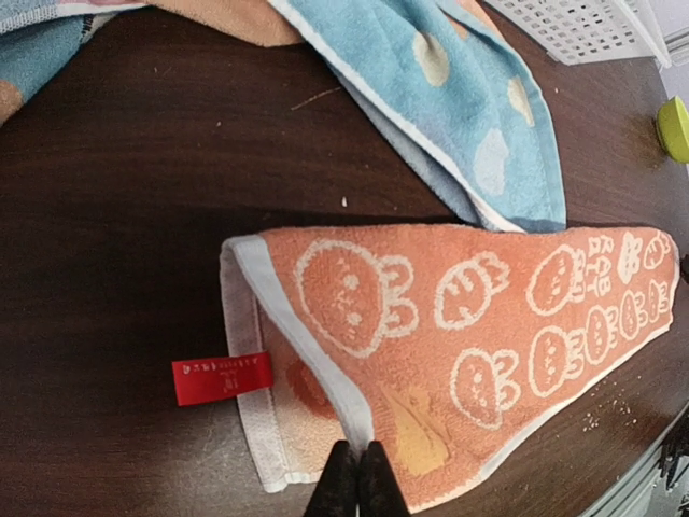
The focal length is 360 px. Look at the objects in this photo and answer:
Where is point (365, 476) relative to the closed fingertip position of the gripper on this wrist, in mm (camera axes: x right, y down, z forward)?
(2, -6, -19)

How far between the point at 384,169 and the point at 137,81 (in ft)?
0.439

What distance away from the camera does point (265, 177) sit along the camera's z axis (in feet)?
0.521

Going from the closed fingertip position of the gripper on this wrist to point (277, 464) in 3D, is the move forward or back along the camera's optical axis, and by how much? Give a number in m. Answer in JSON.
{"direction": "forward", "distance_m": 0.053}

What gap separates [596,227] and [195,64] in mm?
330

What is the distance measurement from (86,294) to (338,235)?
0.113 metres

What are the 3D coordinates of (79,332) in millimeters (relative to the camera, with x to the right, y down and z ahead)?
(-114, 26, 120)

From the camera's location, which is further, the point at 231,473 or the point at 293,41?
the point at 293,41

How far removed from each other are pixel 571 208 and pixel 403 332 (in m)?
0.197

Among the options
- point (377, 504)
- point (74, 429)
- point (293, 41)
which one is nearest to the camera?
point (377, 504)

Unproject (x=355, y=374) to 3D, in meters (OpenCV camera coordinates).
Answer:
(0.001, 0.044, 0.149)

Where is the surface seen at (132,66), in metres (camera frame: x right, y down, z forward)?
(-0.106, -0.098, 0.133)

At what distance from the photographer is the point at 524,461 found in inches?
8.57

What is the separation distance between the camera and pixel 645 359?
31.7 cm

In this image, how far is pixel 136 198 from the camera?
0.439 ft

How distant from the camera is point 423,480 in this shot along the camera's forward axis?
170 mm

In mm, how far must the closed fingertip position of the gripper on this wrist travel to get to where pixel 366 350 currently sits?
64

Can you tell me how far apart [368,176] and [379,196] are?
12 millimetres

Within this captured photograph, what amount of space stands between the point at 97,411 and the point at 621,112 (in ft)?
1.839

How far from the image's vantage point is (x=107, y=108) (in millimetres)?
128

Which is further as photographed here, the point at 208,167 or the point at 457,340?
the point at 457,340

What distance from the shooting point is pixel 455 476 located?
0.180 meters

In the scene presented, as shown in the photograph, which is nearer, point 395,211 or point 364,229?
point 364,229

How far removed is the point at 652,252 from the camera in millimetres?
313

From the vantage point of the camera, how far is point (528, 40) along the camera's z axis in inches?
10.32

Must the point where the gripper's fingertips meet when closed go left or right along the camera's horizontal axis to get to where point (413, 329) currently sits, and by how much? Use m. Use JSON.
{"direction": "right", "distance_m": 0.027}

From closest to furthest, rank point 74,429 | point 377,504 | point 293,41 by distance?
point 377,504 < point 74,429 < point 293,41
